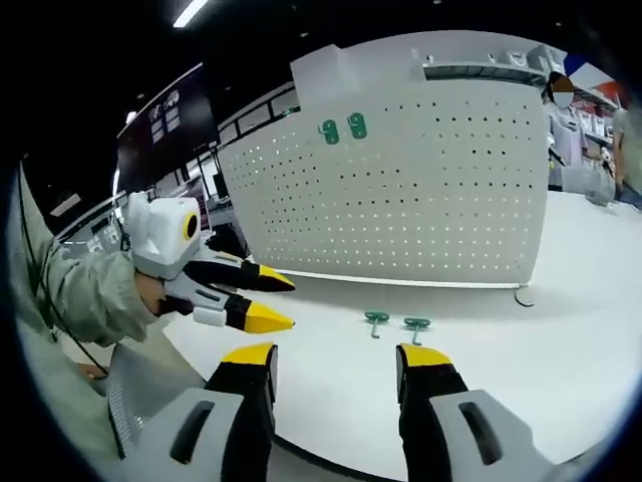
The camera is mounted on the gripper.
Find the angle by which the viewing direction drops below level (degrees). 23 deg.
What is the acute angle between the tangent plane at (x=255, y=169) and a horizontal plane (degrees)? 90 deg.
